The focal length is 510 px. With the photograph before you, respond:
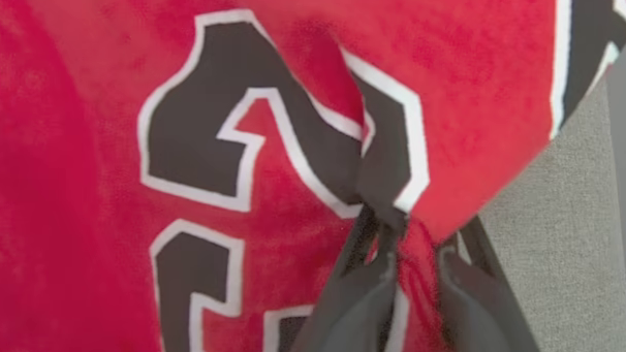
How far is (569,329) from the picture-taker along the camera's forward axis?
0.774ft

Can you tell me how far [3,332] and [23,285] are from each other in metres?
0.014

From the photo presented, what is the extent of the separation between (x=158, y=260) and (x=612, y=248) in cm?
21.5

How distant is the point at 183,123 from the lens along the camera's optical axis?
0.521ft

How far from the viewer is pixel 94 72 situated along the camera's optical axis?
17.2 centimetres

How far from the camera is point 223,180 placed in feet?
0.489

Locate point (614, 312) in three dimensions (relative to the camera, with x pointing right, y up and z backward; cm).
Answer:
(15.1, -7.0, -24.4)

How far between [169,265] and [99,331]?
0.102 ft

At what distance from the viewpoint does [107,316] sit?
0.169m

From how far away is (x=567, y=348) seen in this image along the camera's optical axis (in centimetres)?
23.3

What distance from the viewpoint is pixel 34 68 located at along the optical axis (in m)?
0.175

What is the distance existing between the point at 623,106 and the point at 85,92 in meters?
0.663

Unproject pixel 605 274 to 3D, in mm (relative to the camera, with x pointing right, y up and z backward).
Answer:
(147, -51, -245)

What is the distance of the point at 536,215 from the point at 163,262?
0.533 ft

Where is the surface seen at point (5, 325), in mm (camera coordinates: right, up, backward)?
(-88, -43, -171)

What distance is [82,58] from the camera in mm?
173

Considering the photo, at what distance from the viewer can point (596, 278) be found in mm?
243
